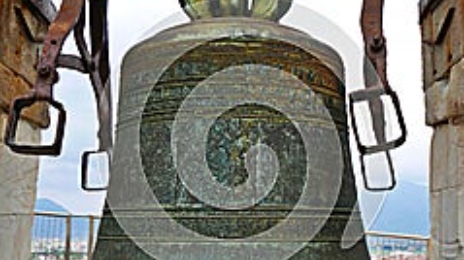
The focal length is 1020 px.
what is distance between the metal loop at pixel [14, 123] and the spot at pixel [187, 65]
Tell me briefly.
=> My estimate is 1.6 feet.
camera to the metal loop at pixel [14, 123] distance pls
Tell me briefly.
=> Estimated at 9.0 feet.
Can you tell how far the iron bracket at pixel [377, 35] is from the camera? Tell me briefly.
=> I'd say 9.1 feet.
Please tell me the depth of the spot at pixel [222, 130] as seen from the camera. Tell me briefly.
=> That's 8.5 feet.
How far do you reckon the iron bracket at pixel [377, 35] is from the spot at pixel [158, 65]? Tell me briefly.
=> 2.0 feet or so.
